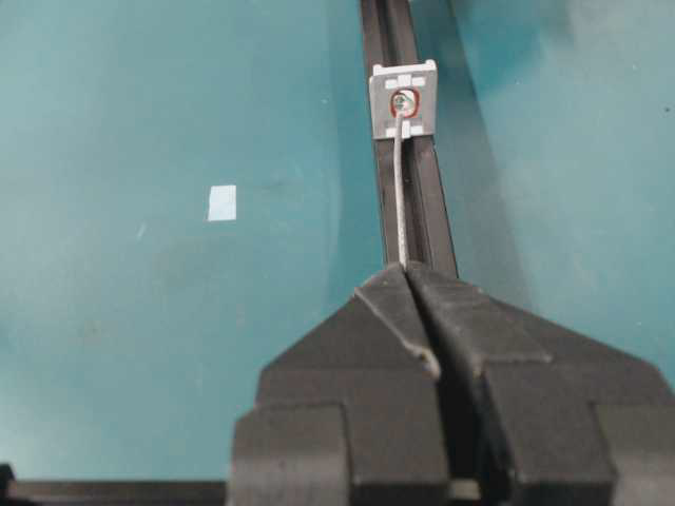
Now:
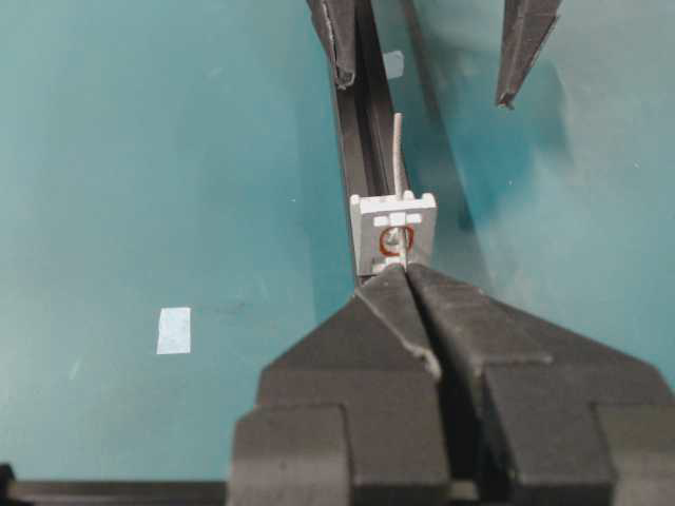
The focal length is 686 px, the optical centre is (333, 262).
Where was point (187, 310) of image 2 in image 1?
[233, 187]
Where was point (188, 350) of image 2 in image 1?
[234, 217]
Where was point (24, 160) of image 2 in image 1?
[94, 74]
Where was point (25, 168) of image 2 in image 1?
[95, 80]
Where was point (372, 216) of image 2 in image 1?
[384, 79]
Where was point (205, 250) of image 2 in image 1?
[248, 141]
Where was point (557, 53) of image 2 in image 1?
out of view
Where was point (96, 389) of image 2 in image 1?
[158, 247]
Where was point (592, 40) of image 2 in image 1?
out of view
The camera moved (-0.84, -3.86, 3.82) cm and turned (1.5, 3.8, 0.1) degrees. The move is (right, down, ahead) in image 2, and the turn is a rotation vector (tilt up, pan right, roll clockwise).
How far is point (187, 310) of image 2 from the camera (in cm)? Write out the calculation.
Match in image 1: (233, 187)
Lens distortion: small
Without the rotation = (233, 187) rotated by (-1.5, -3.8, -0.1) degrees = (186, 205)
Shift in y = 205 − 310 = -105 px
Pixels from centre = 205 − 262 = -57 px
Depth = (focal length × move down − pixels from centre × move ahead) ÷ shift = (686 × (-3.86) − (-57) × 3.82) ÷ (-105) = (-2647.96 − (-217.74)) ÷ (-105) = -2430.22 ÷ (-105) = 23.1 cm
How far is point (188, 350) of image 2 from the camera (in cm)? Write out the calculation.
Match in image 1: (234, 217)
Lens distortion: small
Without the rotation = (234, 217) rotated by (-1.5, -3.8, -0.1) degrees = (187, 235)
Shift in y = 235 − 350 = -115 px
Pixels from centre = 235 − 262 = -27 px
Depth = (focal length × move down − pixels from centre × move ahead) ÷ shift = (686 × (-3.86) − (-27) × 3.82) ÷ (-115) = (-2647.96 − (-103.14)) ÷ (-115) = -2544.82 ÷ (-115) = 22.1 cm
